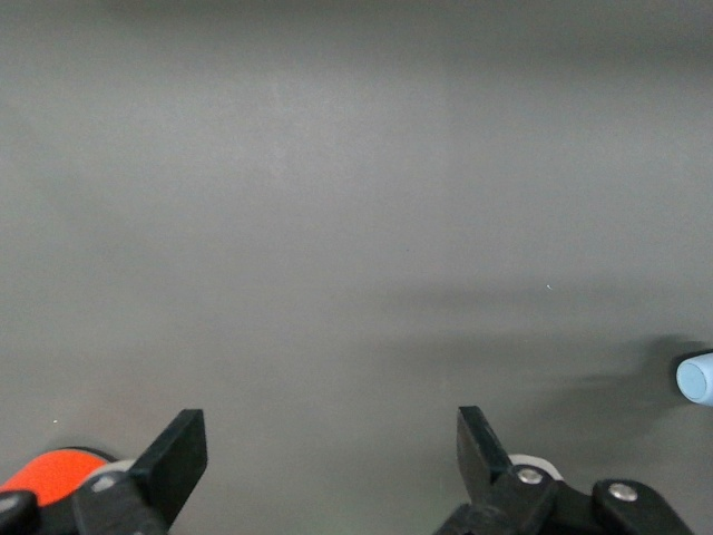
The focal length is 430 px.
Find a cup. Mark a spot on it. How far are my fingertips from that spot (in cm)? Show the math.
Where the fingertips would meet: pixel (332, 435), depth ≈ 16.4 cm
Cup: pixel (695, 380), depth ≈ 53.3 cm
Ahead = object depth - fingertip depth = 53.3 - 16.4 = 36.9 cm
Right of the fingertips ≈ 42.9 cm
Down from the fingertips ≈ 7.3 cm
Total distance = sqrt(ahead^2 + right^2 + down^2) = sqrt(36.9^2 + 42.9^2 + 7.3^2) = 57.1 cm
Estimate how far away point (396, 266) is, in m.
0.568
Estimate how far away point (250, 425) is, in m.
0.619
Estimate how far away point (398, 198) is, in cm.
55.1
